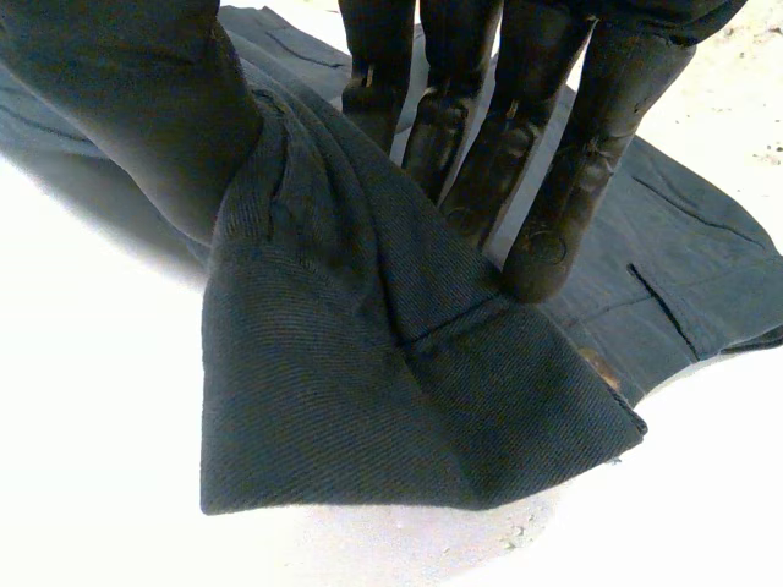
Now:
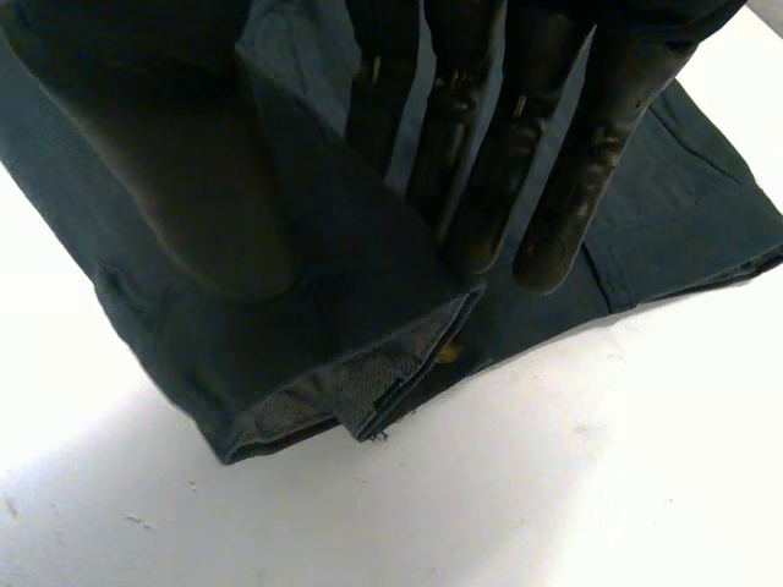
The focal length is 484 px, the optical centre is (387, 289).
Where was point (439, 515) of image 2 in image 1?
out of view
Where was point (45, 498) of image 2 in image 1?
out of view
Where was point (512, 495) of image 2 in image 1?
out of view
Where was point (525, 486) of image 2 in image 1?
out of view
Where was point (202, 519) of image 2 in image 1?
out of view
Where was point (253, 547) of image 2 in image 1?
out of view
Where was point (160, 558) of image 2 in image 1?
out of view
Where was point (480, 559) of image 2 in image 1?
out of view
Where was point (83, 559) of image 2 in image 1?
out of view
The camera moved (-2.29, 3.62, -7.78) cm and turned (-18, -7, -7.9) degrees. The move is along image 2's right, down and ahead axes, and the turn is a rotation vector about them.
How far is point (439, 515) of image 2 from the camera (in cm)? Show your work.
Match in image 1: out of view, so can't triangulate
Depth by eye ~ 16.3 cm
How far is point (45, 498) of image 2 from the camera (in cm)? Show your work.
Match in image 1: out of view, so can't triangulate
Depth by eye ~ 13.3 cm
